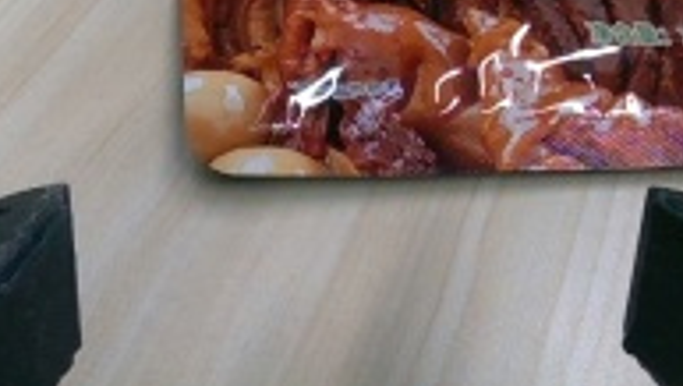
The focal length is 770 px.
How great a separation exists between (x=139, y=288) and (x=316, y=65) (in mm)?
64

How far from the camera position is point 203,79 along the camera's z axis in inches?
6.73

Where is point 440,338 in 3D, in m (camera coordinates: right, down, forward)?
(0.020, 0.029, 0.158)

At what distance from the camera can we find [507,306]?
0.16m

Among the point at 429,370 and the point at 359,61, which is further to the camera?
the point at 359,61

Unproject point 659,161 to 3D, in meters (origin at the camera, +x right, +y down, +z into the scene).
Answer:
(0.073, -0.007, 0.182)

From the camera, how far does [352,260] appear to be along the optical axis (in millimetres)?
163

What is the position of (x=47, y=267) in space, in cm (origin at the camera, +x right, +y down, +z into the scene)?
(-3.0, 0.8, 7.7)

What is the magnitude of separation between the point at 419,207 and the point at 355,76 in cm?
3.3

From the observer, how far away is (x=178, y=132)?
17.3 cm

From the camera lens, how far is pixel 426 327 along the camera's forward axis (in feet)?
0.52

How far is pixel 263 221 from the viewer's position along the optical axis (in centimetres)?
16.5

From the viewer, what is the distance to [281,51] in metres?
0.18

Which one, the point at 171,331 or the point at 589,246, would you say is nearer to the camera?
the point at 171,331

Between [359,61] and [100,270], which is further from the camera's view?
[359,61]

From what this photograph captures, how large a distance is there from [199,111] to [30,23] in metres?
0.05

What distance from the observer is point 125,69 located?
0.589 ft

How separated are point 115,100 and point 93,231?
0.113 ft

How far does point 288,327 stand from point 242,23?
7.4 centimetres

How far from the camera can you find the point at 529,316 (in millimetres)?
163

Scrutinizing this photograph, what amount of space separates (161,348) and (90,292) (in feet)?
0.06
